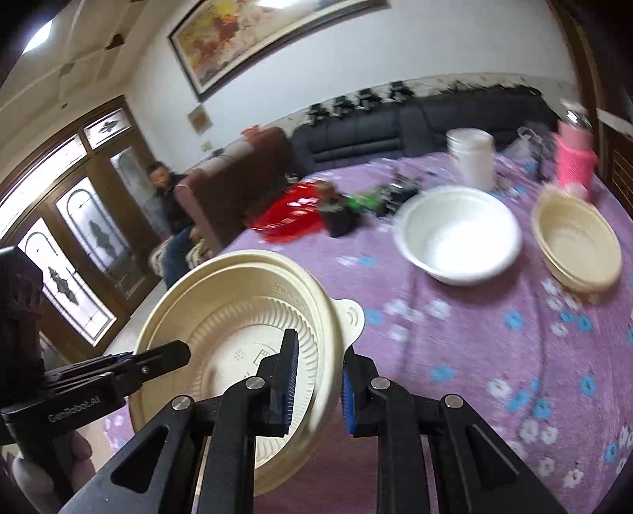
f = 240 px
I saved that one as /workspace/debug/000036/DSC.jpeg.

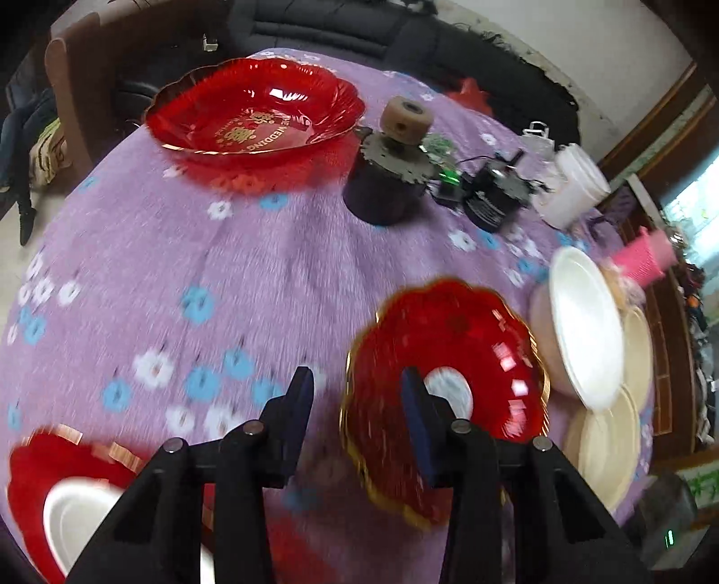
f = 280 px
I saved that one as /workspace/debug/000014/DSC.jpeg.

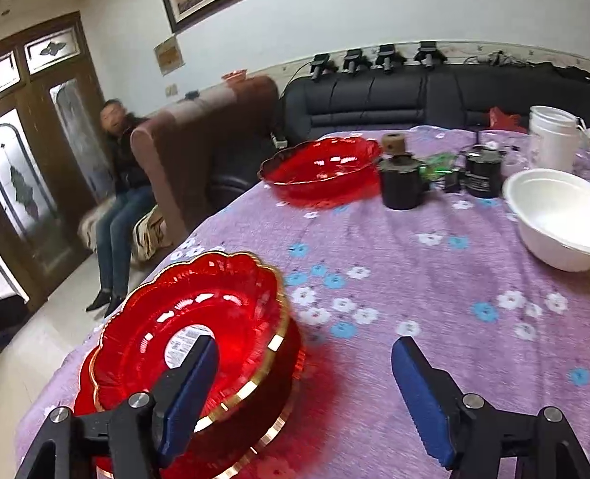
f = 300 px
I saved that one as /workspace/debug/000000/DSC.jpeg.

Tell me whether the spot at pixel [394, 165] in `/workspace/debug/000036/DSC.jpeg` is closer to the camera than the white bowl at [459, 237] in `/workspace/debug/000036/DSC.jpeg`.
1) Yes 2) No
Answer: 2) No
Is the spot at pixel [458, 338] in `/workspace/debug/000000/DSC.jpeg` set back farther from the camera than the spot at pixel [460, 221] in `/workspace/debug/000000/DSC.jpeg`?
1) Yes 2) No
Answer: 2) No
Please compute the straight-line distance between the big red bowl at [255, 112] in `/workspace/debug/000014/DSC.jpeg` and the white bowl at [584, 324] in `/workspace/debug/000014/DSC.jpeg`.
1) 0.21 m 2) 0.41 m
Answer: 2) 0.41 m
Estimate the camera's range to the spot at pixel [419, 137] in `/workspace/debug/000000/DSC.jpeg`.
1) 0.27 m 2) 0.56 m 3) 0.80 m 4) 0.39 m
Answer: 2) 0.56 m
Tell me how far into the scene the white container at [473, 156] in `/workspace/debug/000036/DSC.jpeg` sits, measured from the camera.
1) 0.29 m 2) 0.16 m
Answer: 1) 0.29 m
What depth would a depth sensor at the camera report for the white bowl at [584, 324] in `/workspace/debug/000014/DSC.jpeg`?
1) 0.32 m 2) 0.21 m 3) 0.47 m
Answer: 2) 0.21 m
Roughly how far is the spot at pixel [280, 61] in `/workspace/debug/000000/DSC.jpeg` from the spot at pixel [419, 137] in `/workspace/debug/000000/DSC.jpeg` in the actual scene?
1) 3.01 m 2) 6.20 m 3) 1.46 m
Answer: 3) 1.46 m
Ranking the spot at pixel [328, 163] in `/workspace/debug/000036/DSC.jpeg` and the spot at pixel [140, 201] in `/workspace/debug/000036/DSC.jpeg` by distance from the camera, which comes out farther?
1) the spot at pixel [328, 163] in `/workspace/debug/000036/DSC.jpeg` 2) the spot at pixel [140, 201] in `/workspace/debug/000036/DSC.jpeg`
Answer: 2) the spot at pixel [140, 201] in `/workspace/debug/000036/DSC.jpeg`
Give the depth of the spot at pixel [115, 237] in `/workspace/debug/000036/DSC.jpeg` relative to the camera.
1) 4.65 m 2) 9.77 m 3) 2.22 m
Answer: 3) 2.22 m
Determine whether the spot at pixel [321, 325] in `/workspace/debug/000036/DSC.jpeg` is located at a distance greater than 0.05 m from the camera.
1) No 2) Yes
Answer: 2) Yes
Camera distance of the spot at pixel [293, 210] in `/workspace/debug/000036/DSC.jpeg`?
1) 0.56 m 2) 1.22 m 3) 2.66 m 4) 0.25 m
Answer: 1) 0.56 m
